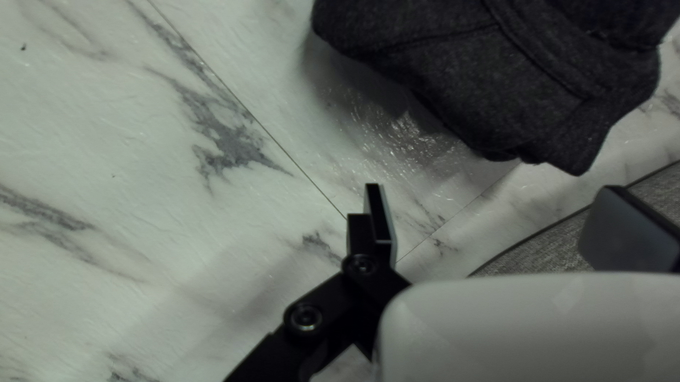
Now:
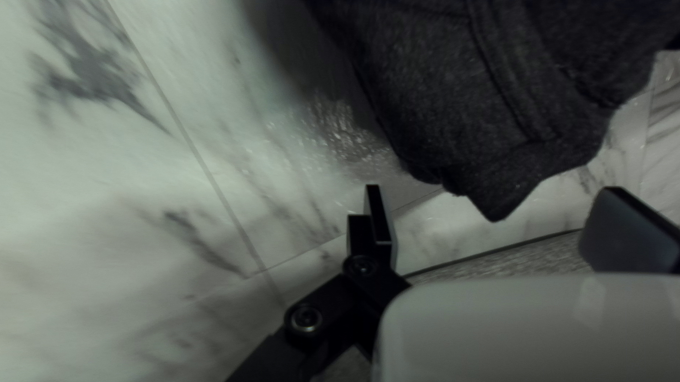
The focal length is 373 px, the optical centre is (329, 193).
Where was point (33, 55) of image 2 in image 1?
[194, 146]
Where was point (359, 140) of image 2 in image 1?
[440, 137]
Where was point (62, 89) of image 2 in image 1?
[215, 164]
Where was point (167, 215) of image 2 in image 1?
[305, 239]
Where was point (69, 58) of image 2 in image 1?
[216, 141]
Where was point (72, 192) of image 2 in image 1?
[236, 239]
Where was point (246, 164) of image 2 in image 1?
[354, 182]
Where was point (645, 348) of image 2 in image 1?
on the gripper
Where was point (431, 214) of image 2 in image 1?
[524, 182]
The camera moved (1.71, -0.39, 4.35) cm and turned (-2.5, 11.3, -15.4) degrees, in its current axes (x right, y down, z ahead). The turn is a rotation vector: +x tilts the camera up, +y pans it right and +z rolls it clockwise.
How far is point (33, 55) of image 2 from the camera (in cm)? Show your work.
Match in image 1: (194, 146)
Lens distortion: small
Without the rotation = (194, 146) rotated by (2.5, -11.3, 15.4) degrees = (125, 76)
Parallax in x = 125 − 33 = 92 px
Pixels from centre = 125 − 329 = -204 px
Depth = (focal length × move right − pixels from centre × move ahead) / parallax = (373 × 1.71 − (-204) × 4.35) / 92 = (637.83 − (-887.4)) / 92 = 1525.23 / 92 = 16.6 cm
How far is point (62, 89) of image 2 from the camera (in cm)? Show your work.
Match in image 1: (215, 164)
Lens distortion: small
Without the rotation = (215, 164) rotated by (2.5, -11.3, 15.4) degrees = (144, 102)
Parallax in x = 144 − 62 = 82 px
Pixels from centre = 144 − 329 = -185 px
Depth = (focal length × move right − pixels from centre × move ahead) / parallax = (373 × 1.71 − (-185) × 4.35) / 82 = (637.83 − (-804.75)) / 82 = 1442.58 / 82 = 17.6 cm
